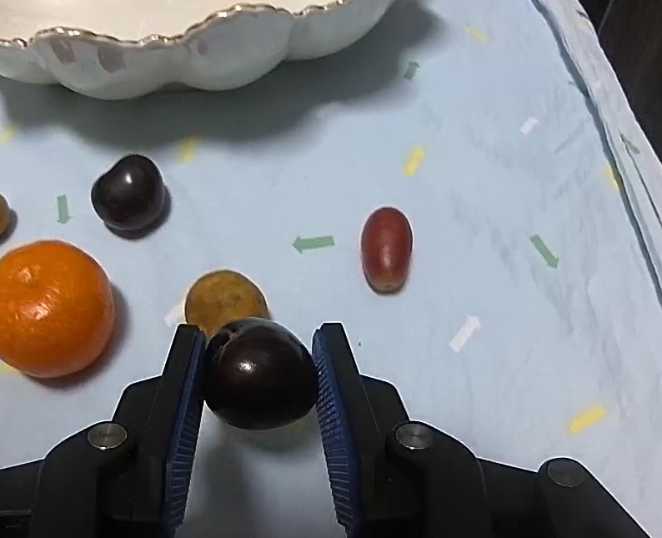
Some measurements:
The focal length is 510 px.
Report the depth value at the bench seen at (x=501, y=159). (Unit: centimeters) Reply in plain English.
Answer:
Estimated at 21.2 centimetres.
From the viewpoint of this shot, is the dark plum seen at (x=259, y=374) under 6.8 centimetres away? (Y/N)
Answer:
N.
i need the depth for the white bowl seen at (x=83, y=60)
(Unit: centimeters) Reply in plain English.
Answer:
Somewhere near 15.5 centimetres.
